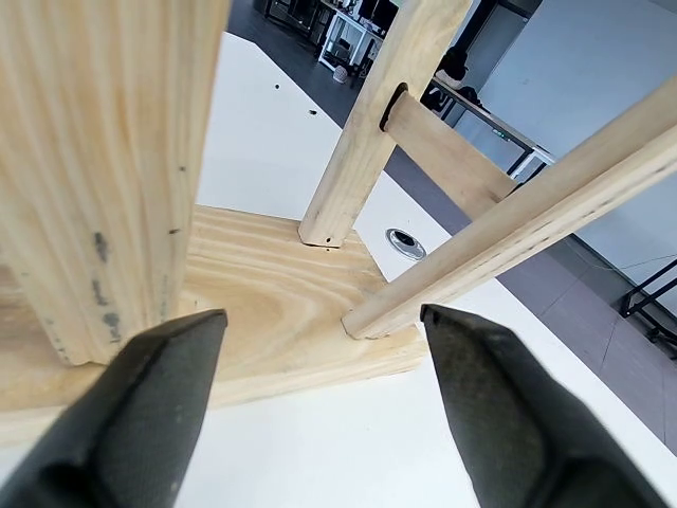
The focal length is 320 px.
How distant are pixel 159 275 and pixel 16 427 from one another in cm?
8.4

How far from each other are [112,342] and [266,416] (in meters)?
0.08

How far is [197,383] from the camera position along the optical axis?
8.1 cm

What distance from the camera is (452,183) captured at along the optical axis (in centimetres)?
15.8

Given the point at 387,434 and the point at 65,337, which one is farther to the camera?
the point at 387,434

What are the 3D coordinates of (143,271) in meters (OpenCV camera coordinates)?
(-0.060, -0.003, 0.101)

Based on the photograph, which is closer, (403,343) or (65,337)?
(65,337)

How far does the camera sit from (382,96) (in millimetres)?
181

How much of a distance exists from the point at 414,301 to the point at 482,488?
0.11 m

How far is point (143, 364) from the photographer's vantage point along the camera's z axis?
63 millimetres

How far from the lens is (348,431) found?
0.586 ft

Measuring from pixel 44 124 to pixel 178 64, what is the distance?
0.03 metres

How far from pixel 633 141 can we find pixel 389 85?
12.0 cm

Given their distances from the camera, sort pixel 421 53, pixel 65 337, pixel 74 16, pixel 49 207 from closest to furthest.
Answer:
pixel 74 16 → pixel 49 207 → pixel 65 337 → pixel 421 53

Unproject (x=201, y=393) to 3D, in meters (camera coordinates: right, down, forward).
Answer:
(-0.035, 0.030, 0.084)

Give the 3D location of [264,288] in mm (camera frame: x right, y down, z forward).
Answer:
(-45, 6, 207)

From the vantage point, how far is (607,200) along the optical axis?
0.345 feet

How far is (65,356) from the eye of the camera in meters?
0.12

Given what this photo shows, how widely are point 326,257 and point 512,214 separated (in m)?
0.15

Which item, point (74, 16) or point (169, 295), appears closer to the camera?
point (74, 16)

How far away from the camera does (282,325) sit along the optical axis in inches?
7.63

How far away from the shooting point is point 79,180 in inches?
2.95

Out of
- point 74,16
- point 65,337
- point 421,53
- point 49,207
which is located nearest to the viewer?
point 74,16
